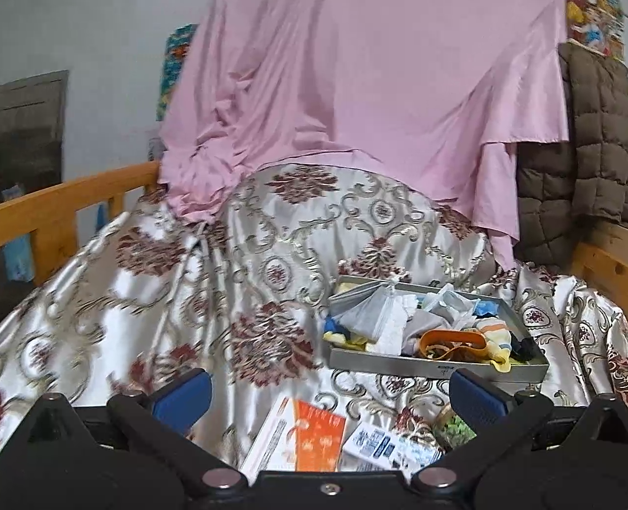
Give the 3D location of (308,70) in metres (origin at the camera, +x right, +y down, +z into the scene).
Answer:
(-0.022, -0.591, 1.071)

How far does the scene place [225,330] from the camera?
45.7 cm

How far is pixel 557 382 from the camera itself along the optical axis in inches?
16.99

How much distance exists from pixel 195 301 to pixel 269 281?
0.603ft

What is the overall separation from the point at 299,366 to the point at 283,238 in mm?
296

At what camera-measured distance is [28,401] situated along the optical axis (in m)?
0.236

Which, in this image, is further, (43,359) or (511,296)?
(511,296)

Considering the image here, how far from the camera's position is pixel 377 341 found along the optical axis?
20.00 inches

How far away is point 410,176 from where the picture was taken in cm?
108.9

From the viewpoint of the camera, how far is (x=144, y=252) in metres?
0.537

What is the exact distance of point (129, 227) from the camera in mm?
591

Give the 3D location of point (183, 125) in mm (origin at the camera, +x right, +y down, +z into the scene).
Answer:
(-425, -424, 1097)

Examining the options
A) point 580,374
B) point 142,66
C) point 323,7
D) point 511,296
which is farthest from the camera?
point 142,66

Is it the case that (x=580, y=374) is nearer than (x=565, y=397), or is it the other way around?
(x=565, y=397)

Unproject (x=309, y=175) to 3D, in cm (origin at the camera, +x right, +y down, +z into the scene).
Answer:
(-1.2, -18.7, 85.9)

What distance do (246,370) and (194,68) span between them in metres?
1.036

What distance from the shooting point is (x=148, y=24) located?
1.080 meters

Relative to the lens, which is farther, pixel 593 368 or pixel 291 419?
pixel 593 368

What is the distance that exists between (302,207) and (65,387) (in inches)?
22.97

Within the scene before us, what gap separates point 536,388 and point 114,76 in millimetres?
1574

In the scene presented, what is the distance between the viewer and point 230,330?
455 mm

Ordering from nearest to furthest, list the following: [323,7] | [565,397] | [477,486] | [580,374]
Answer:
[477,486], [565,397], [580,374], [323,7]

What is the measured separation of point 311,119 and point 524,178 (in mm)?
657
